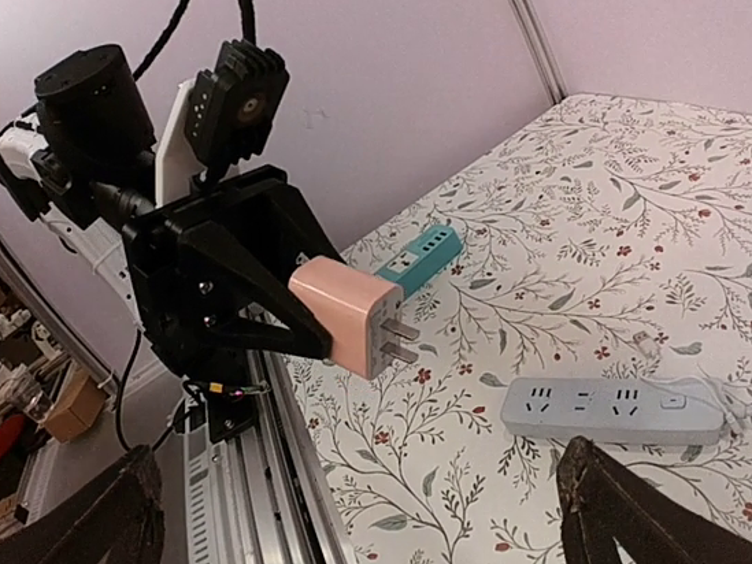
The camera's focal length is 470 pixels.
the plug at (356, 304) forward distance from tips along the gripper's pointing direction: 89 mm
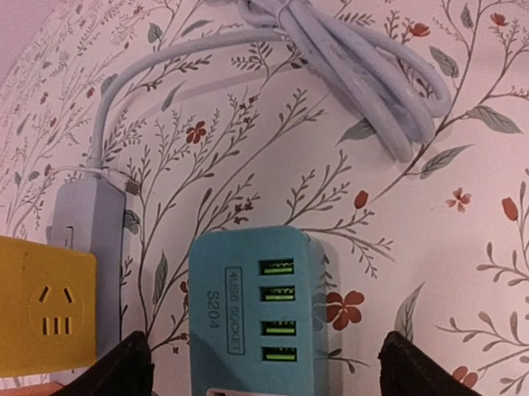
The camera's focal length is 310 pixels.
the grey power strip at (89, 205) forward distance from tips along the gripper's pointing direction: 73 mm
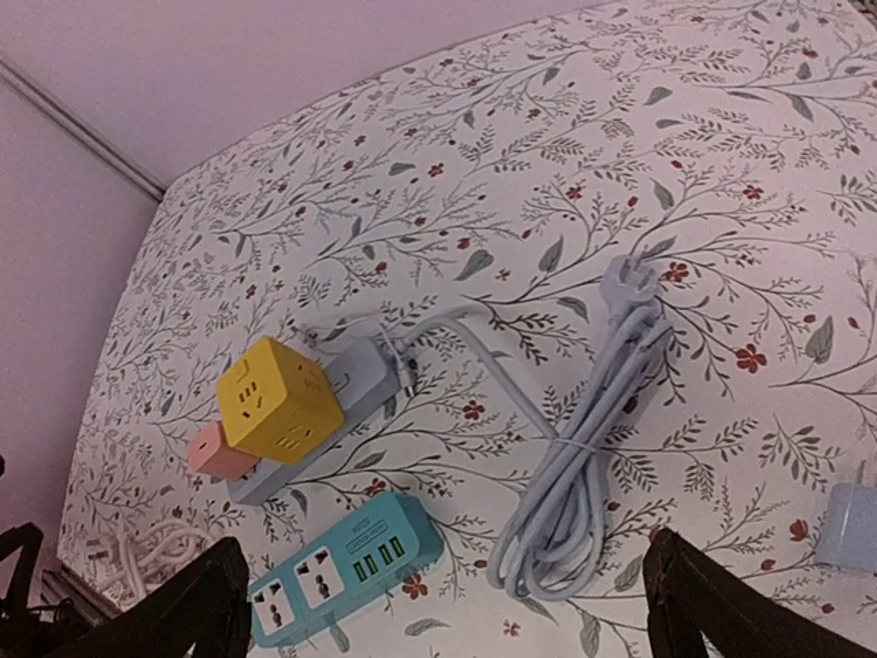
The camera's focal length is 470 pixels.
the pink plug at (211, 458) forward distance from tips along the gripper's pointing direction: 174 mm
